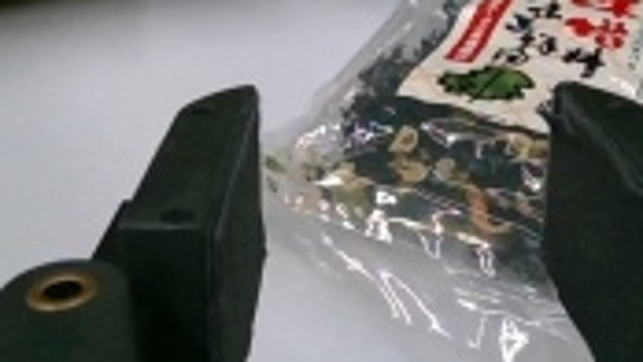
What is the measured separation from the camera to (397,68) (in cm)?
33.2

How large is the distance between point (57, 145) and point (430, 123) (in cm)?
16.2

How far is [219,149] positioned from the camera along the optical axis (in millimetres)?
86

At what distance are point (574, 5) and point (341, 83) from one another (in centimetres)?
11.1

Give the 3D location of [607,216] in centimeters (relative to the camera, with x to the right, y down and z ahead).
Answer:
(3.0, 0.4, 8.5)

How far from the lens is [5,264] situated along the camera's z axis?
30.4 centimetres

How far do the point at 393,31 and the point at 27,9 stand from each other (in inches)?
8.03

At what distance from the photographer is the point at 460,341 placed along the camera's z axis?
0.849ft

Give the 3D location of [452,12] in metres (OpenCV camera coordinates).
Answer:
(0.061, -0.078, 0.363)

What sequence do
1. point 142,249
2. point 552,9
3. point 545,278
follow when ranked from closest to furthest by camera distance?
1. point 142,249
2. point 545,278
3. point 552,9

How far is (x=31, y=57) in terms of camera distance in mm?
397

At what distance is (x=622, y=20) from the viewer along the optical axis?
34.1 cm

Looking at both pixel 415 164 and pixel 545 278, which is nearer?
pixel 545 278

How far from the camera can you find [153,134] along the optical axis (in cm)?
34.7

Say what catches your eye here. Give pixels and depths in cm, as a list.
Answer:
- bag (478, 156): 28.7 cm

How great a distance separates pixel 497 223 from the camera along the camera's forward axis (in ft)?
0.892

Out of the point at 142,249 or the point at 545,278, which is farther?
the point at 545,278

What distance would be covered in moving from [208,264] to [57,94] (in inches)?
12.81
